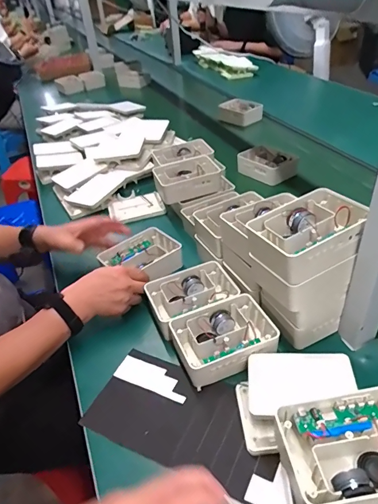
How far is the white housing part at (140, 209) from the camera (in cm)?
96.1
